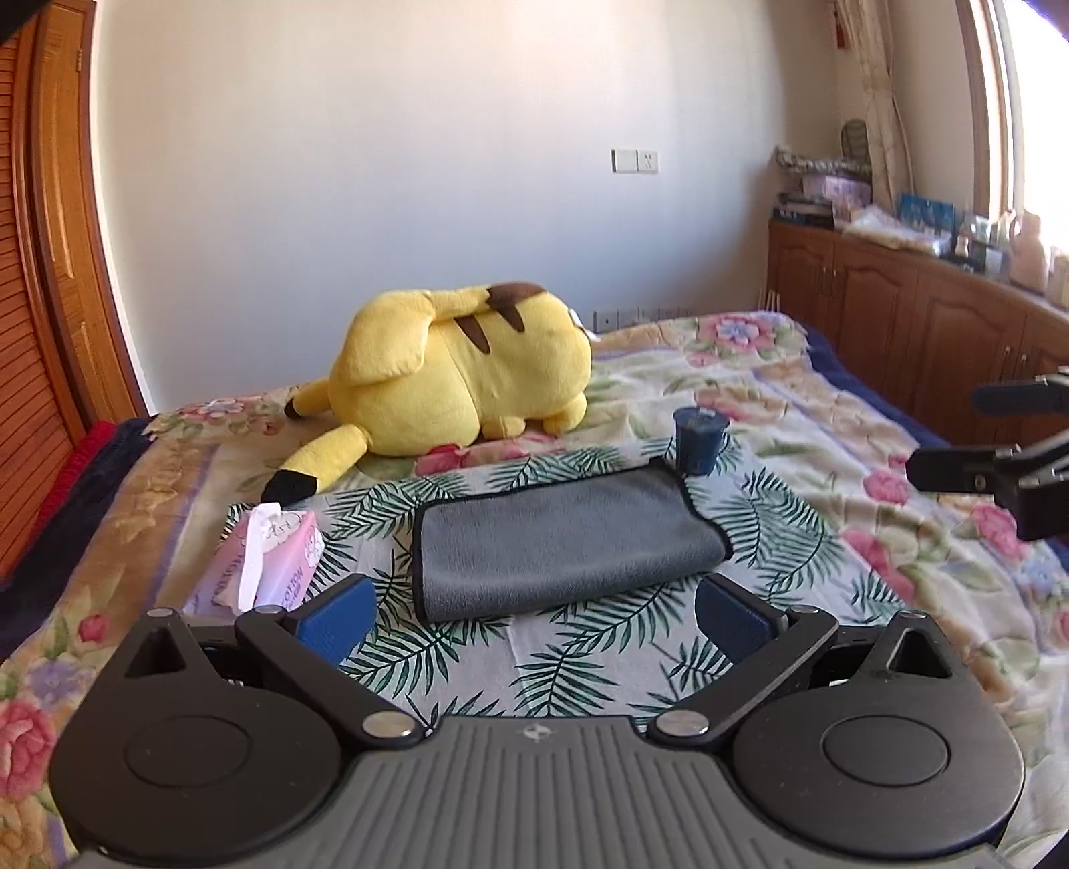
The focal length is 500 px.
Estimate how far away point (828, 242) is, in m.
1.358
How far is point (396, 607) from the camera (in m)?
0.416
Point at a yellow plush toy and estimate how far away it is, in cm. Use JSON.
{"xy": [462, 374], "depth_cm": 66.5}
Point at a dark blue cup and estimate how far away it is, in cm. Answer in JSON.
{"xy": [697, 442], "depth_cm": 55.1}
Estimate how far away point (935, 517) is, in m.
0.488
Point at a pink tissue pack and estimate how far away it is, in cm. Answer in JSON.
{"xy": [267, 567], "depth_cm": 38.6}
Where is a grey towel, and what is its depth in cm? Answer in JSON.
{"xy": [564, 541], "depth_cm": 47.1}
